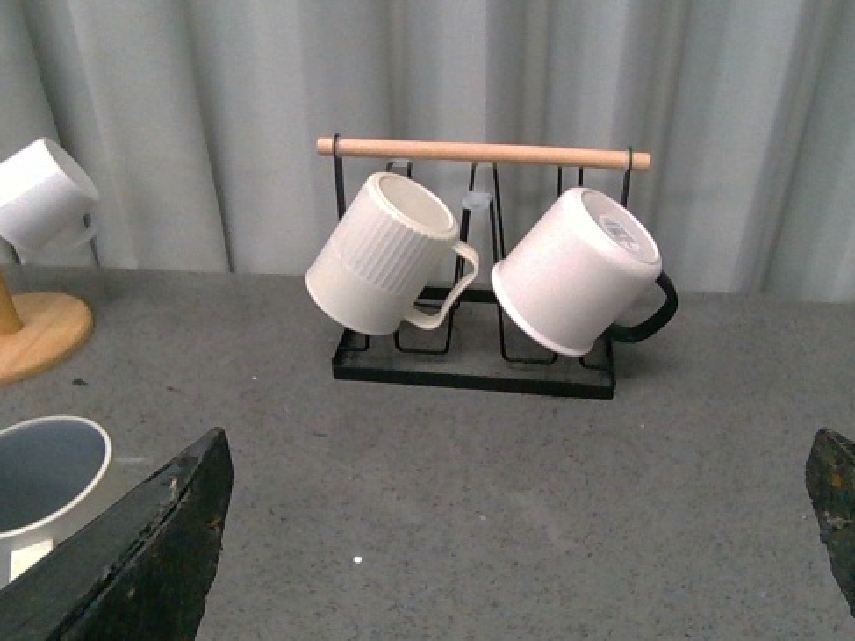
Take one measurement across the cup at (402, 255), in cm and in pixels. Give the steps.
Actual span: about 11.3 cm
Edge pixels: (354, 329), (440, 200)
Apparent span = sqrt((440 - 354)^2 + (329 - 200)^2) = 155 px
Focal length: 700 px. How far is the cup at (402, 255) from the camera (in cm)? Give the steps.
Depth = focal length * actual span / apparent span = 700 * 11.3 / 155 = 51.0 cm
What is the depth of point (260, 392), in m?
0.550
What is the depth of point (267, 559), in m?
0.415
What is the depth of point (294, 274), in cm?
71.5
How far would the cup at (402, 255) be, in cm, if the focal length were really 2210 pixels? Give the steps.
Depth = focal length * actual span / apparent span = 2210 * 11.3 / 155 = 161.1 cm
